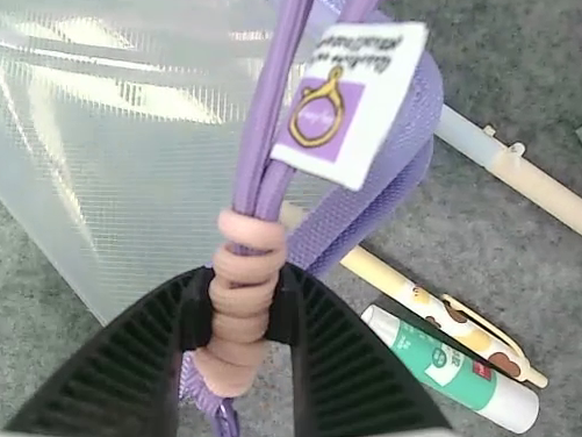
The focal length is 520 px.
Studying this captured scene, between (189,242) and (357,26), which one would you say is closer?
(357,26)

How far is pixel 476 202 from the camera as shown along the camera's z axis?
0.758ft

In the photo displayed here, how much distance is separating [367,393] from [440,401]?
0.177 m

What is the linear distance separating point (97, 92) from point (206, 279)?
14.5 centimetres

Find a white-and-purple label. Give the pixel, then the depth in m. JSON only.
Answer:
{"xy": [350, 86], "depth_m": 0.093}

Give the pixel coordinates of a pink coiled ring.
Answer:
(244, 256)

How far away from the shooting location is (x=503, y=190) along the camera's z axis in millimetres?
229

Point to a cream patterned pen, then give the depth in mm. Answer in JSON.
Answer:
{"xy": [423, 301], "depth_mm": 230}

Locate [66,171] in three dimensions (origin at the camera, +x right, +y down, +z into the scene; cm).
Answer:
(-10.3, -2.2, 23.7)

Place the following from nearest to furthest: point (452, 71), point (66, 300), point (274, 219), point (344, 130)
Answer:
point (344, 130), point (274, 219), point (452, 71), point (66, 300)

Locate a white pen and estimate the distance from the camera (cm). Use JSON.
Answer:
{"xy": [533, 179], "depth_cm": 21.8}

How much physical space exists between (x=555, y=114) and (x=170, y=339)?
19.3 cm

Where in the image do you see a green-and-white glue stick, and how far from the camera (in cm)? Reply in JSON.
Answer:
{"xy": [452, 366], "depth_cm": 22.7}

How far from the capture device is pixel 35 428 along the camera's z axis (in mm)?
76

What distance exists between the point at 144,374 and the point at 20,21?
201 mm

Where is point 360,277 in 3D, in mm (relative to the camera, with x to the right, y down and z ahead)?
(31, 26, 239)

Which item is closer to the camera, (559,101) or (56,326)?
(559,101)

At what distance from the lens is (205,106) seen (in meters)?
0.229

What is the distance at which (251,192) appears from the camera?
0.113 metres

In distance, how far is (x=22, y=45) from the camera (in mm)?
229

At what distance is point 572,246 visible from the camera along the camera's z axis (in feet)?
0.762

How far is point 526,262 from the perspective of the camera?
234 millimetres
